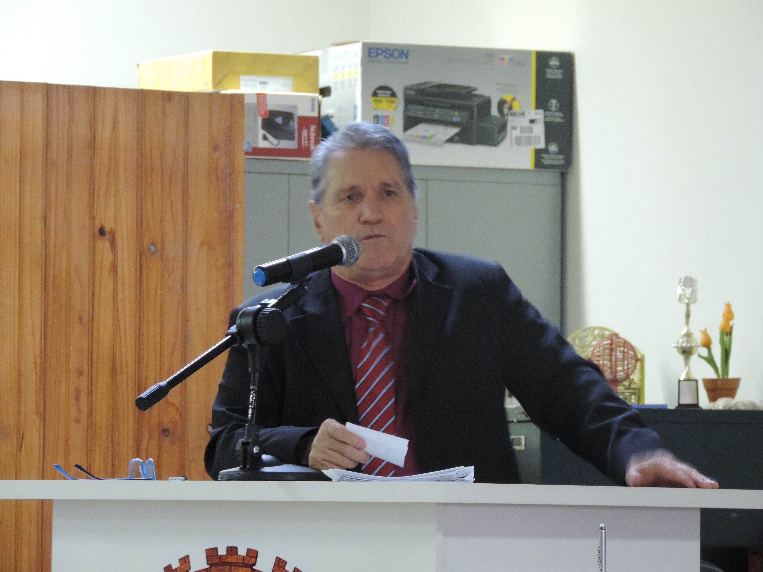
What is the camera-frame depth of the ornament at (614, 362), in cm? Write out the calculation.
Edge pixels: (601, 339), (629, 377)
Physical span across the line of sight: about 11.1 cm
Span in pixels = sqrt((629 - 601)^2 + (377 - 339)^2) = 47 px
Focal length: about 5500 px
Distance from the camera = focal length * physical span / span in pixels = 5500 * 11.1 / 47 = 1298.9 cm
